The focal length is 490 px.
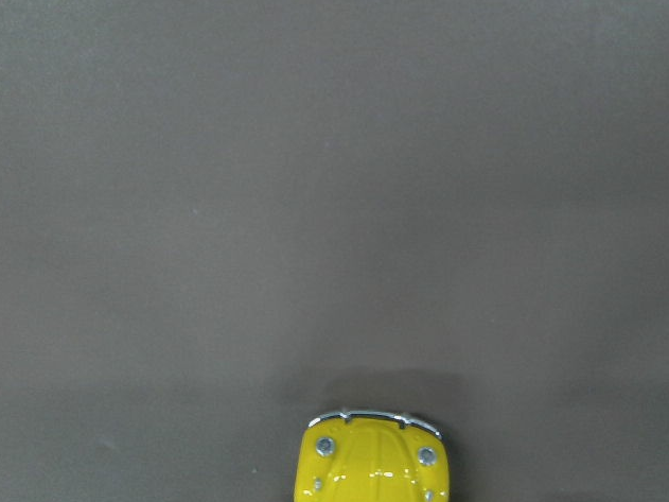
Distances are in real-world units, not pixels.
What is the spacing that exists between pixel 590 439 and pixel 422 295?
80mm

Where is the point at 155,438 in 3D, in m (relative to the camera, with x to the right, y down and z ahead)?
(-0.063, 0.066, 0.172)

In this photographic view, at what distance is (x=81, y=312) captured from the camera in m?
0.17

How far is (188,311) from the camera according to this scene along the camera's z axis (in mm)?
165

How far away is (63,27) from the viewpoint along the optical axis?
15.1cm

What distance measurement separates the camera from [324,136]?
0.514ft

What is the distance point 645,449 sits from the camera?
17.4cm

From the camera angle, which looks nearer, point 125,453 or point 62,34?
point 62,34

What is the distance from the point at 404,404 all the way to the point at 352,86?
0.11 m

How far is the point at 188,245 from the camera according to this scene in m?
0.16

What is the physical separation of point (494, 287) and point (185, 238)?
104mm

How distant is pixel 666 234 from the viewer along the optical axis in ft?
0.53

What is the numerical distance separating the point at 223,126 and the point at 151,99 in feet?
0.08

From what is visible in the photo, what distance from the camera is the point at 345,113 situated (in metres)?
0.16

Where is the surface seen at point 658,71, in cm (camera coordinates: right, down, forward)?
(10.2, -5.6, 15.4)

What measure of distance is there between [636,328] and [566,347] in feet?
0.08

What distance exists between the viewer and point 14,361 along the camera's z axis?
168 mm

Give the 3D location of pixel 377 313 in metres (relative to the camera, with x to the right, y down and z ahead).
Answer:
(0.015, 0.021, 0.166)

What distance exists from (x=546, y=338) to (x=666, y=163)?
6.8 centimetres
